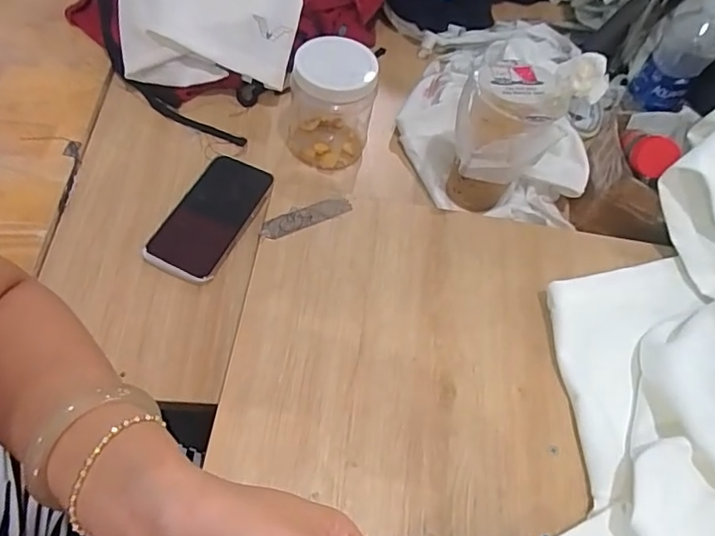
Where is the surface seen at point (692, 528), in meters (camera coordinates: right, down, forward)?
(0.235, 0.183, 0.394)

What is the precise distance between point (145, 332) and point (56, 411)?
0.23m

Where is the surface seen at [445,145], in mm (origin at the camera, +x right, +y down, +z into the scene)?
(109, -154, 675)

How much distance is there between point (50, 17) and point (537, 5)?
77.2 centimetres

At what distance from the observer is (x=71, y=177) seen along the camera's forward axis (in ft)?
1.90

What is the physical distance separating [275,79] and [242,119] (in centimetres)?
6.8

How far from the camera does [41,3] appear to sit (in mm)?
715

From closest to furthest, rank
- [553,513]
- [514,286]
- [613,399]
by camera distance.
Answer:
[553,513] → [613,399] → [514,286]

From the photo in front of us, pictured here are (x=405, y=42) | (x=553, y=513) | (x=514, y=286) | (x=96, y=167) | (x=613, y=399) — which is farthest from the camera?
(x=405, y=42)

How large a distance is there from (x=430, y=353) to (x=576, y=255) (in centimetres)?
20.1

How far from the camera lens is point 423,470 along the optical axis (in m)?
0.44

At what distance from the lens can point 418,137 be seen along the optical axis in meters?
0.69

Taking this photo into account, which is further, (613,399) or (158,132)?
(158,132)

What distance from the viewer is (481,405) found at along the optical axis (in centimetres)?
47.5

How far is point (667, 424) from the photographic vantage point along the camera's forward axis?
46.0 cm

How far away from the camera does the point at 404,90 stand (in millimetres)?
776

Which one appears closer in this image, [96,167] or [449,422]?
[449,422]

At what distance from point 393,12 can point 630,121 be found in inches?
14.81

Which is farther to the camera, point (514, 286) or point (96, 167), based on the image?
point (96, 167)

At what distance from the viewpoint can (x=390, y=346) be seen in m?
0.49

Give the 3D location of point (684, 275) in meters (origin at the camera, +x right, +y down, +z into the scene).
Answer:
(0.341, 0.007, 0.580)

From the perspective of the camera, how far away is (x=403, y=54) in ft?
2.68

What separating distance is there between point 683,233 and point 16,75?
0.78m
